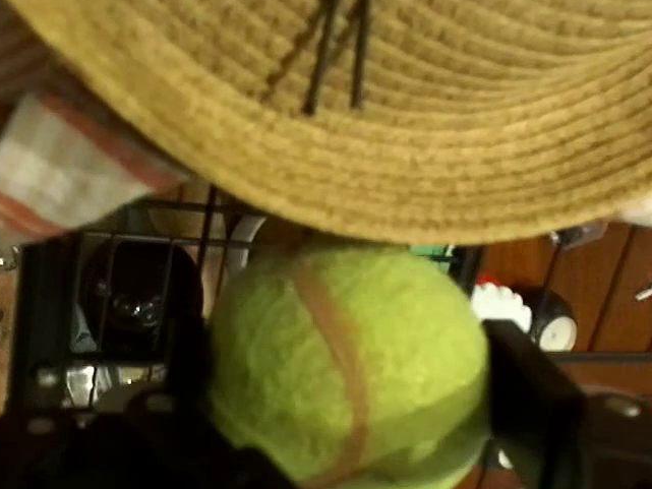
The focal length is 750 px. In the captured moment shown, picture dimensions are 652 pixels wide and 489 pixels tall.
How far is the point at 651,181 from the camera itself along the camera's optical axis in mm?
185

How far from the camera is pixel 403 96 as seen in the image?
0.500 ft

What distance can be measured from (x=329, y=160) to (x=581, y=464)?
0.067 meters

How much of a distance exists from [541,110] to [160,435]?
120 mm

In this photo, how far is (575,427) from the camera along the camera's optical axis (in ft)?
0.421

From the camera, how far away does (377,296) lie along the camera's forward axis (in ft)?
0.479

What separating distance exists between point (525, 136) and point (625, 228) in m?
0.605

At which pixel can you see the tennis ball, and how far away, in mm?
[354, 380], 139 mm

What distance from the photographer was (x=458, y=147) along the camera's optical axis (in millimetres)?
170

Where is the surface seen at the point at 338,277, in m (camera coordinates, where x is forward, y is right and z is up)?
(0.145, 0.002, -0.006)

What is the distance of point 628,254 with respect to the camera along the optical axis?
761 millimetres

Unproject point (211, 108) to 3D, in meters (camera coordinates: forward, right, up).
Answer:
(0.127, -0.020, 0.023)

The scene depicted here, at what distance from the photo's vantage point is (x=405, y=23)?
0.463ft

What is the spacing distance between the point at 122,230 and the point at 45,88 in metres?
0.352

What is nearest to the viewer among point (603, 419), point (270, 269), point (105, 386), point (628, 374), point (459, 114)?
point (603, 419)

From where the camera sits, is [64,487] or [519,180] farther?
[519,180]

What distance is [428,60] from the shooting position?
14.8cm

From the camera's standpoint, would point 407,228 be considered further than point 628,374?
No
